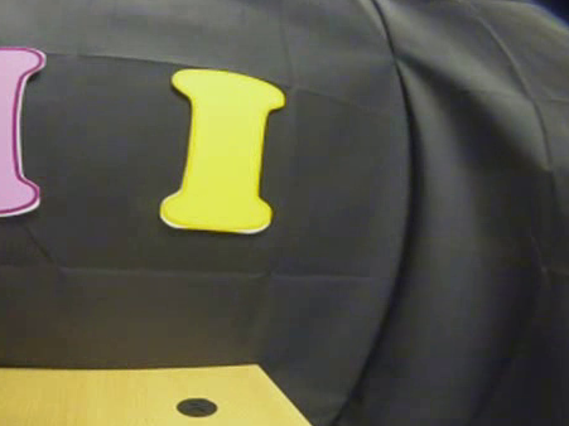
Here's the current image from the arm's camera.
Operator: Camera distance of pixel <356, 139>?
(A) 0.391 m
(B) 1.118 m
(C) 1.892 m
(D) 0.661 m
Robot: D
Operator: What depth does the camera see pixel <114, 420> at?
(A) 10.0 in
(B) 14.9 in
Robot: B
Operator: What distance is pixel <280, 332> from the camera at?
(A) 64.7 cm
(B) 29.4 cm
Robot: A
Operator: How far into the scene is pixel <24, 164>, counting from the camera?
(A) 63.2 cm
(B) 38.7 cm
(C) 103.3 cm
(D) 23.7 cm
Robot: B
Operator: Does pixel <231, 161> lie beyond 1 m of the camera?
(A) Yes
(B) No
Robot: B
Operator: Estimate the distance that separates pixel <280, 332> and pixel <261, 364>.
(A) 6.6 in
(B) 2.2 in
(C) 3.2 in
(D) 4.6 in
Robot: C
